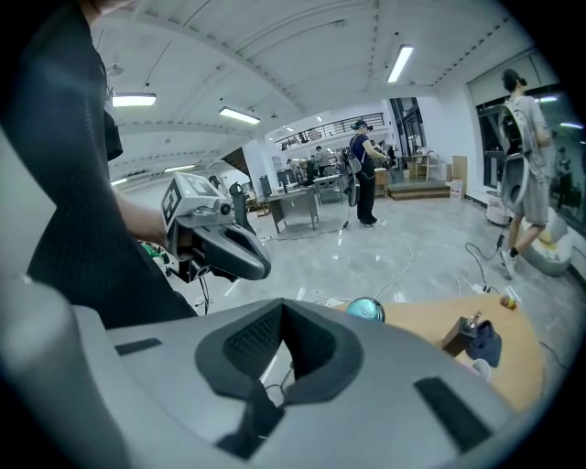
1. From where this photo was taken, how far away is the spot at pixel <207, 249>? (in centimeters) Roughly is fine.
15
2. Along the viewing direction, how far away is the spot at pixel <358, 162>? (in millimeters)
1607
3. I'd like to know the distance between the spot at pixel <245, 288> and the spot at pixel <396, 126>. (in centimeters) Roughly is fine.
764
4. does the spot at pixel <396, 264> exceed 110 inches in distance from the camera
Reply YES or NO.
NO
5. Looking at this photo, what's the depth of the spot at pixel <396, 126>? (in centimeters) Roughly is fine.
403
